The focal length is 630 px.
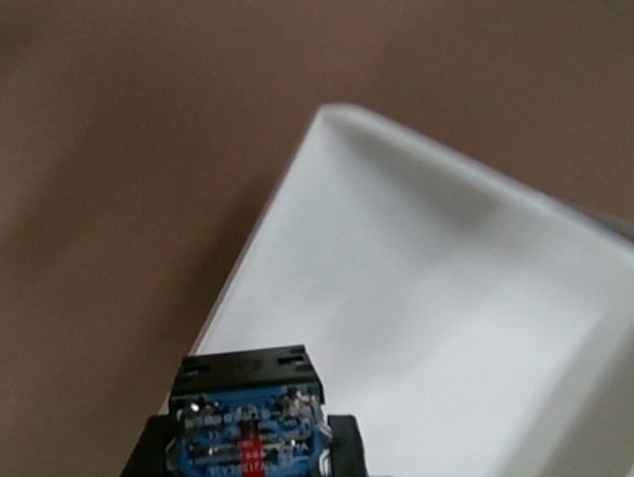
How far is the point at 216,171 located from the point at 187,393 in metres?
0.249

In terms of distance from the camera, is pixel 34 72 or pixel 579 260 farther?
pixel 34 72

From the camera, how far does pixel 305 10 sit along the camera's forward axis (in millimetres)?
362

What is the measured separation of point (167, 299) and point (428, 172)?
0.691ft

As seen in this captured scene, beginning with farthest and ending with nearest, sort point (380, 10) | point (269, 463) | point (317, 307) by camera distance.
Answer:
point (380, 10)
point (317, 307)
point (269, 463)

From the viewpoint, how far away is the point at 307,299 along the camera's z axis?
25.1cm

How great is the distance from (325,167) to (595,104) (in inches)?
10.12

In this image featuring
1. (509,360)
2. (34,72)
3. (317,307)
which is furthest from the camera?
(34,72)

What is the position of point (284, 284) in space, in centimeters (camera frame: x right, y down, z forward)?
(-1.3, 1.8, 24.7)

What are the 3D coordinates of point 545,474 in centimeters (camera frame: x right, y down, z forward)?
(10.5, 10.8, 29.3)

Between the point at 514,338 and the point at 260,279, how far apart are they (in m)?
0.113

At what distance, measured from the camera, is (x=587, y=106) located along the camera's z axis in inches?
16.17

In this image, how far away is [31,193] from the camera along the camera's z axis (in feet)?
1.179

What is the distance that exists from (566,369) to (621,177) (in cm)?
20.3

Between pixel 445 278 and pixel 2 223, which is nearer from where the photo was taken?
pixel 445 278

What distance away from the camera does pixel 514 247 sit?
0.260 m

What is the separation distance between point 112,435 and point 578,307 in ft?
0.975

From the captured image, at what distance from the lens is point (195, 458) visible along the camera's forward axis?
136 millimetres

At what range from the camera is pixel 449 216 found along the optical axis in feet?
0.828

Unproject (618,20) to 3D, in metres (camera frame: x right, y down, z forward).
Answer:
(0.191, -0.139, 0.399)

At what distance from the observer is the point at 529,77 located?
0.398 metres

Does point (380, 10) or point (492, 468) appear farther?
point (380, 10)

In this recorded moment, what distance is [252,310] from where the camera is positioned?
9.75 inches
